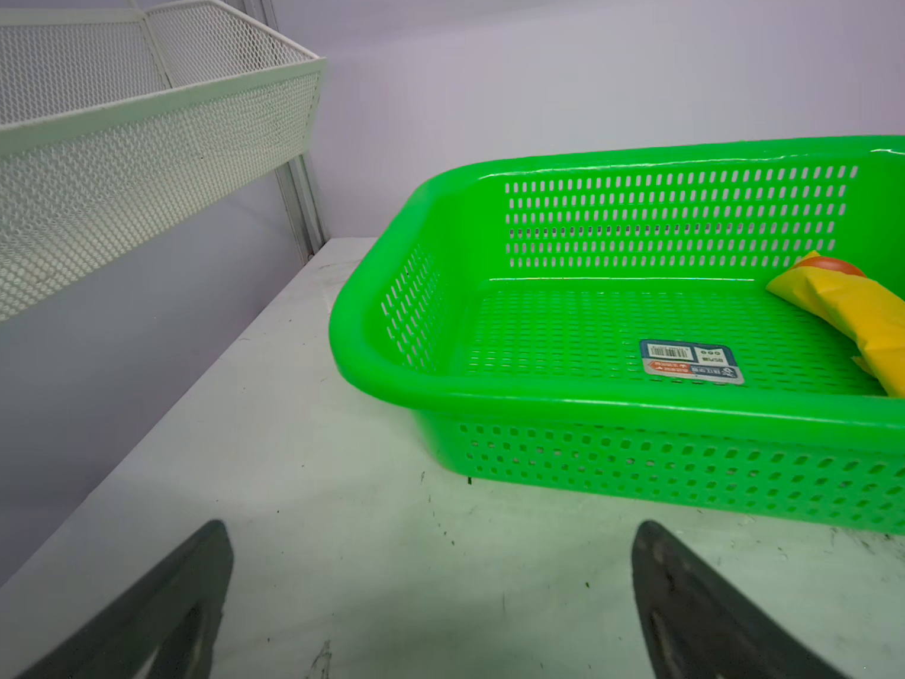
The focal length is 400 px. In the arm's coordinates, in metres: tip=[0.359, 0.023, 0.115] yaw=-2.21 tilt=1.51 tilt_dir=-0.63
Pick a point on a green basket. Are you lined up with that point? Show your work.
Green basket: at (676, 399)
Where the gripper would land if lowered vertically: below the picture
Offset right in the picture ≈ 0.077 m
Offset up in the picture ≈ 0.037 m
Picture right, in the arm's axes = (cos(yaw), sin(yaw)) = (cos(-2.21), sin(-2.21)) = (-0.597, -0.803)
Picture up, in the arm's axes = (-sin(yaw), cos(yaw)) = (0.803, -0.597)
Move = offset right · picture right + offset up · picture up = 0.077 · (-0.597, -0.803) + 0.037 · (0.803, -0.597) = (-0.016, -0.084) m
Target = tip + move = (0.359, 0.023) + (-0.016, -0.084) = (0.343, -0.061) m
Distance to move = √((-0.016)² + (-0.084)²) = 0.086 m
Lined up (within 0.02 m)? 0.086 ≥ 0.02, so no
